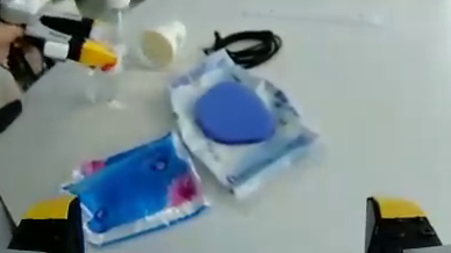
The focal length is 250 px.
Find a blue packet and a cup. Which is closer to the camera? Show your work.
Blue packet: at (136, 192), depth: about 22.0 cm
Cup: at (162, 43), depth: about 38.3 cm
Compare the depths: 22.0 < 38.3
Closer to the camera: blue packet
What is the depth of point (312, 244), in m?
0.160
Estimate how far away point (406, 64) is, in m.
0.296
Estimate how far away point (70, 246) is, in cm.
6.4
